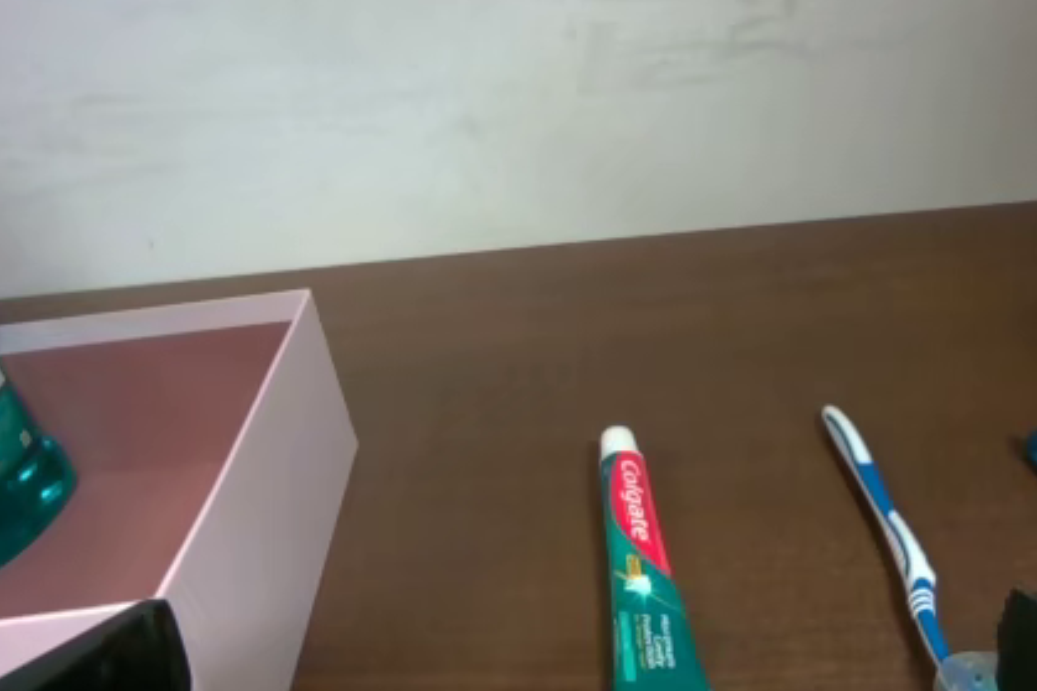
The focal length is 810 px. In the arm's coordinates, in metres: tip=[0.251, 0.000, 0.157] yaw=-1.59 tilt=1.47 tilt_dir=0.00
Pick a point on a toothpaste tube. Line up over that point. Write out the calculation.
Toothpaste tube: pixel (662, 684)
Spot straight below the gripper: below the image
Error right in the image: about 0.014 m
Error up in the image: about 0.111 m
Image right, in the arm's axes = (cos(yaw), sin(yaw)) = (cos(-1.59), sin(-1.59)) = (-0.019, -1.000)
Image up, in the arm's axes = (-sin(yaw), cos(yaw)) = (1.000, -0.019)
Move = error right * image right + error up * image up = 0.014 * (-0.019, -1.000) + 0.111 * (1.000, -0.019) = (0.111, -0.016) m
New position = tip + move = (0.251, 0.000) + (0.111, -0.016) = (0.362, -0.016) m
Distance to move = sqrt(0.111^2 + (-0.016)^2) = 0.112 m
Lined up to begin with (within 0.02 m)? 0.112 >= 0.02, so no
